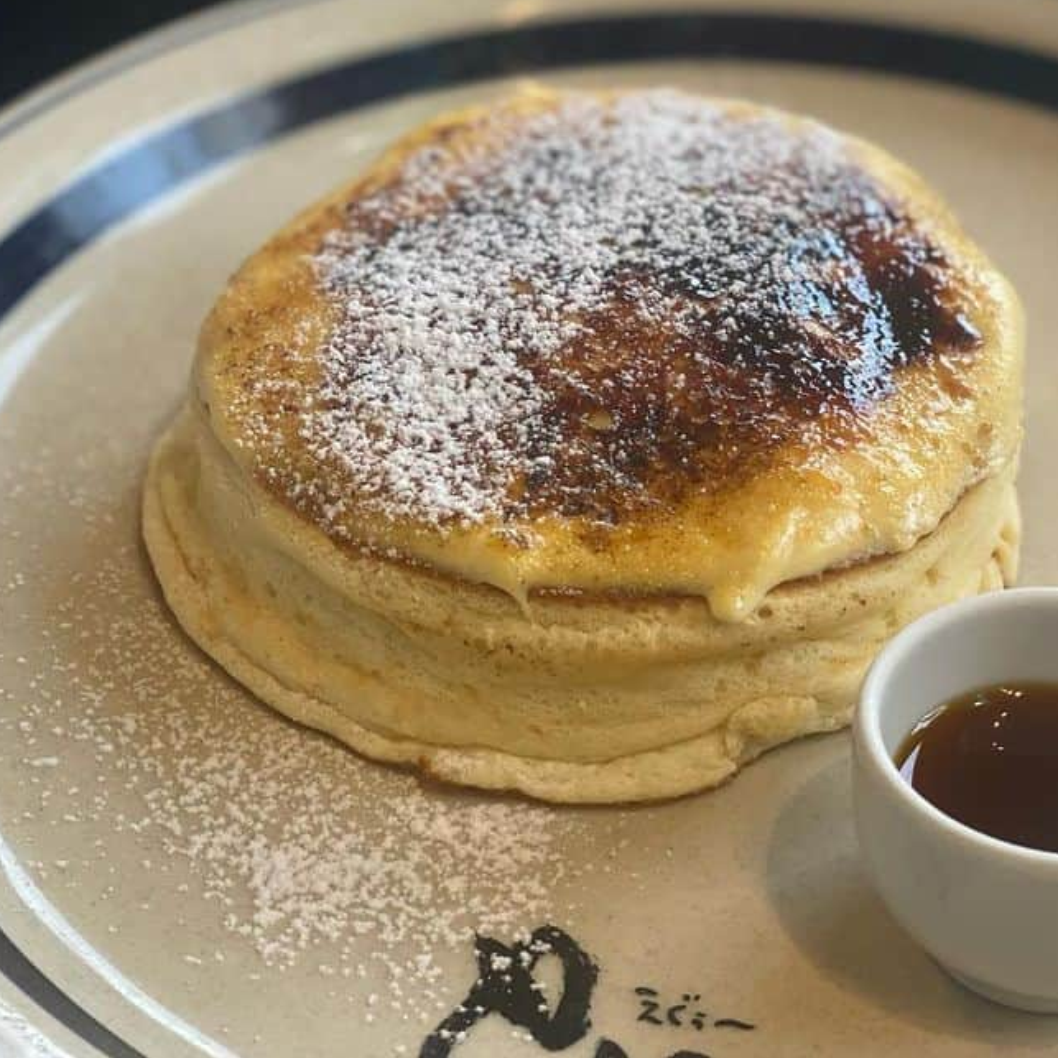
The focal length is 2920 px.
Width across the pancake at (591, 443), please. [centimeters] It measures about 12.8cm.
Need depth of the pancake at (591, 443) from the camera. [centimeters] Its depth is about 41.1cm.
